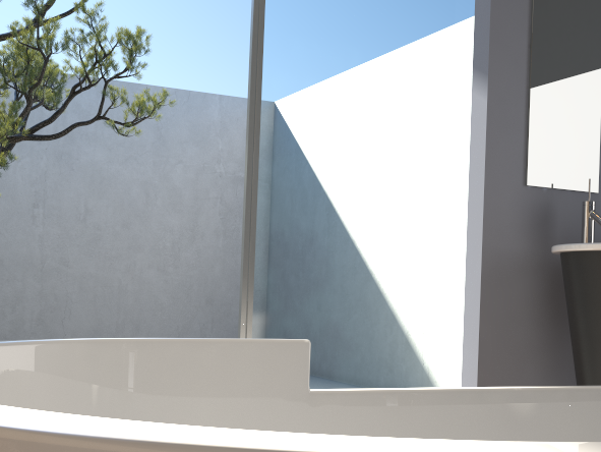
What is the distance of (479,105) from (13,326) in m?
6.11

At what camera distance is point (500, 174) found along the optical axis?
3364mm

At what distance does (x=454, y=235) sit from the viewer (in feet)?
11.2

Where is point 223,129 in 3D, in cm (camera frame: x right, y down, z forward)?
(-79, -98, 930)

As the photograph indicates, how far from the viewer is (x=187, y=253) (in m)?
9.07

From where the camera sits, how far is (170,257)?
8.99 metres

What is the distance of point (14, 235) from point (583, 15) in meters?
6.18

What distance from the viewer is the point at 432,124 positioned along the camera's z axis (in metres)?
3.38

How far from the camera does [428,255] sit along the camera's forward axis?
335cm

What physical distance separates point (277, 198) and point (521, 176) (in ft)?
3.17

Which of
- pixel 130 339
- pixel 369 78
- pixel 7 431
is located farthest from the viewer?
pixel 369 78

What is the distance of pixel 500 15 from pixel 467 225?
0.79 m

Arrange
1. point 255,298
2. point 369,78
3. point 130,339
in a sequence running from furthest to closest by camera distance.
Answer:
point 369,78 → point 255,298 → point 130,339

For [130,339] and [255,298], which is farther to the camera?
[255,298]

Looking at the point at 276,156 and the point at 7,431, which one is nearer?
the point at 7,431

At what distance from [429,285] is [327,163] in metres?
0.61

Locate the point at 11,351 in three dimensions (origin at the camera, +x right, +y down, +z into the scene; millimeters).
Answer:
(-321, 140, 997)

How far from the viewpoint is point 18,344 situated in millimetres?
1009

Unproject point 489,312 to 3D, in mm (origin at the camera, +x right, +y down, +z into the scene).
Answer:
(701, 319, 3316)

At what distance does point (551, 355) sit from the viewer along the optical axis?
3430 millimetres

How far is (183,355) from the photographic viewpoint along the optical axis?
119 centimetres

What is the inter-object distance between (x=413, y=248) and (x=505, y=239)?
35 centimetres
